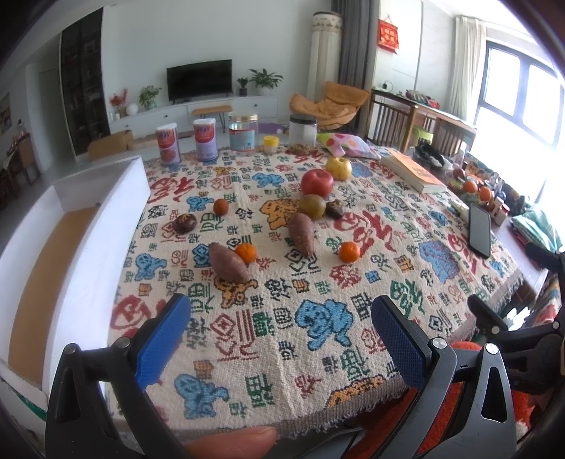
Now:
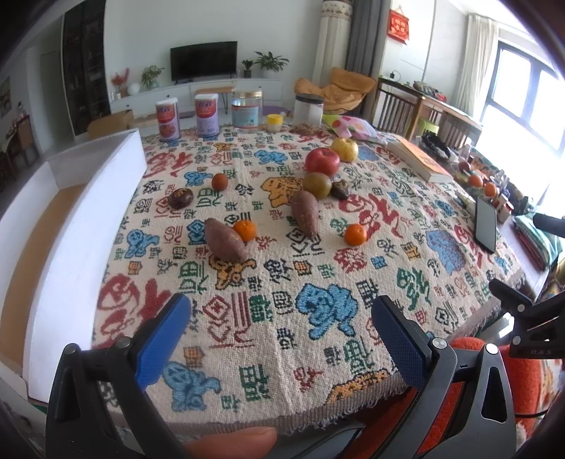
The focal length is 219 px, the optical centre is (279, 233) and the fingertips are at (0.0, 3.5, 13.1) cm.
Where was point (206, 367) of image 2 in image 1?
[215, 378]
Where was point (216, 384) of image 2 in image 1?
[224, 393]
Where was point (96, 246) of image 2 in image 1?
[107, 267]
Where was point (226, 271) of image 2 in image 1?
[230, 291]
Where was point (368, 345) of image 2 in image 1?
[364, 353]
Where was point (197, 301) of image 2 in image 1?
[204, 319]
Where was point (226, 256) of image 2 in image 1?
[229, 277]
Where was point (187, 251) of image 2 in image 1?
[193, 273]
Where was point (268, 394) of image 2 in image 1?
[272, 401]
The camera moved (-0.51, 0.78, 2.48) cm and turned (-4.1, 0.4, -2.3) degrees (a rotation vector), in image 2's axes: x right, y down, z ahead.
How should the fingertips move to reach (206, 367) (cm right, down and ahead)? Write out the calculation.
Match in image 1: (215, 378)
Lens distortion: too large to triangulate
Depth by eye ~ 18.2 cm
Right of the camera ~ -7.4 cm
Down from the camera ~ 13.5 cm
From the fingertips = (right, down, depth) - fingertips = (-7.4, 13.5, 18.2) - (0.0, 3.5, 13.1) = (-7.4, 10.0, 5.1) cm
Would the fingertips close on that exact spot? no
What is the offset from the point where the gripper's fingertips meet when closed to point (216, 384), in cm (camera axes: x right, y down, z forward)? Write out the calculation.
Match in image 1: (224, 393)
Lens distortion: too large to triangulate
Depth by eye ~ 17.1 cm
Right of the camera ~ -6.2 cm
Down from the camera ~ 14.8 cm
From the fingertips = (right, down, depth) - fingertips = (-6.2, 14.8, 17.1) - (0.0, 3.5, 13.1) = (-6.2, 11.3, 4.0) cm
Would the fingertips close on that exact spot? no
